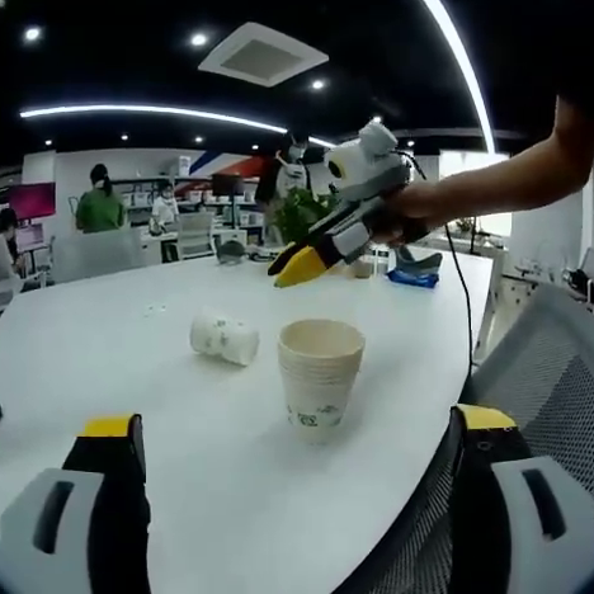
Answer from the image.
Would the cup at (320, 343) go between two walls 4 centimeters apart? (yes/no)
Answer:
No
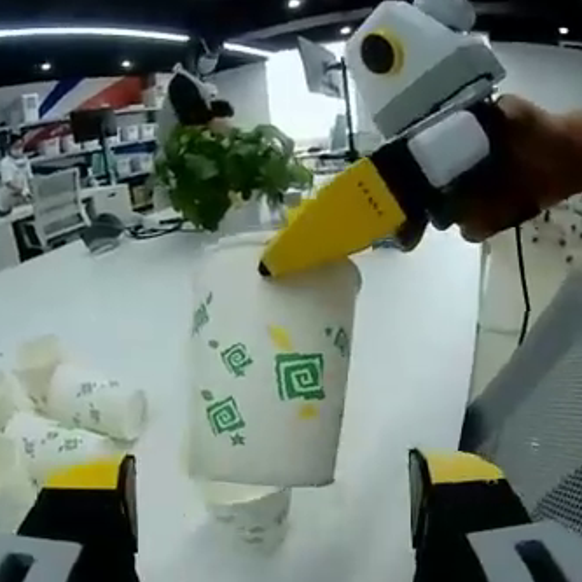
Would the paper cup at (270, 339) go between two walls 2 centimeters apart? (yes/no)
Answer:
No
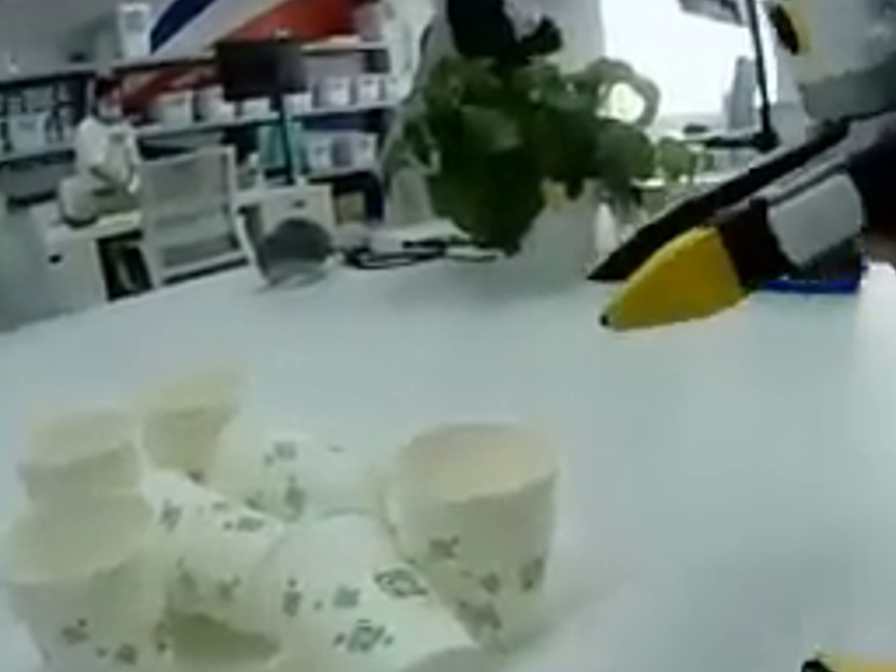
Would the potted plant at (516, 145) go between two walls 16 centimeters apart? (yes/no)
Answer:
No
